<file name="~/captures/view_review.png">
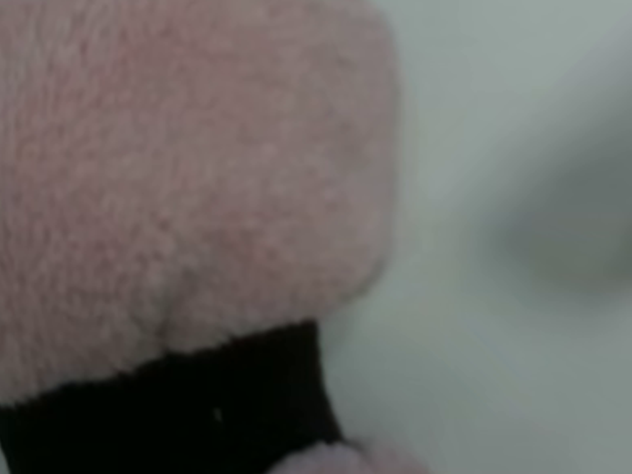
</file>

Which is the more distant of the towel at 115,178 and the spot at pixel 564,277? the spot at pixel 564,277
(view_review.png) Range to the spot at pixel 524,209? around 18.8 centimeters
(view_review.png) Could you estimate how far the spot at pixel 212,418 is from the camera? around 14.8 centimeters
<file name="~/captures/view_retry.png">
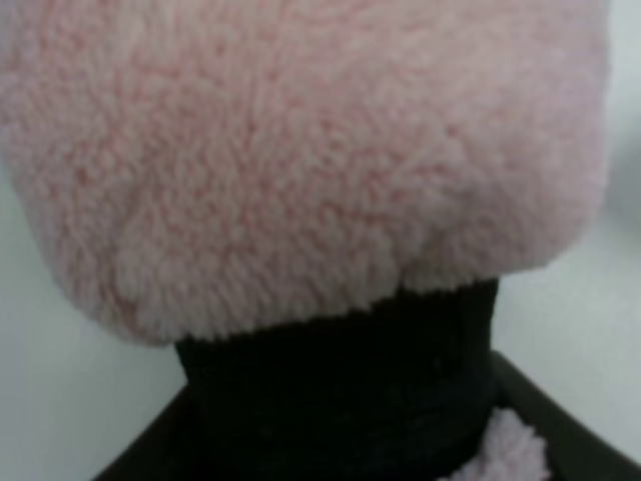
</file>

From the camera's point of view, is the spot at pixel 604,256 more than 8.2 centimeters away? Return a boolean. true
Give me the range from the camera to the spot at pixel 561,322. around 12.5 centimeters
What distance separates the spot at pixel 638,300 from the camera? around 12.4 centimeters
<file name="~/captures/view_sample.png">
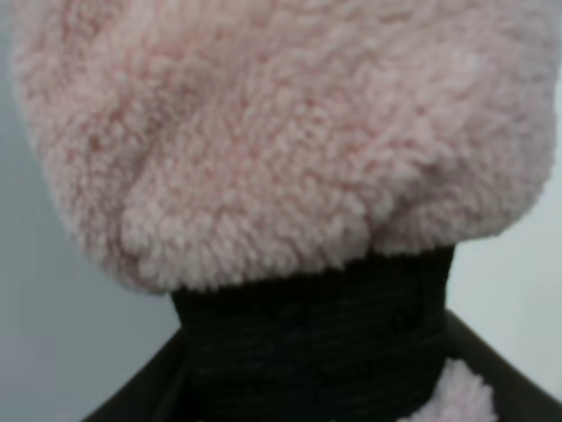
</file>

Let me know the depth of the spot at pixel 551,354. around 32.9 centimeters
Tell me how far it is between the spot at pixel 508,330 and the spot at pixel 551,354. around 2.8 centimeters
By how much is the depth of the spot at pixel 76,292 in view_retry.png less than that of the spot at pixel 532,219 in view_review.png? 11.1 centimeters
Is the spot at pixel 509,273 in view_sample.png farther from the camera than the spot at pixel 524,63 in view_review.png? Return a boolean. true
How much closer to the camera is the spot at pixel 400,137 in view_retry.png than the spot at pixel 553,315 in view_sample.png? 27.2 centimeters
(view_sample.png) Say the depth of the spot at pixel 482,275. around 36.5 centimeters
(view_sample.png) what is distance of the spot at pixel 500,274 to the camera around 35.9 centimeters
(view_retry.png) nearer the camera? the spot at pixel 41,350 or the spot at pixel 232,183 the spot at pixel 232,183
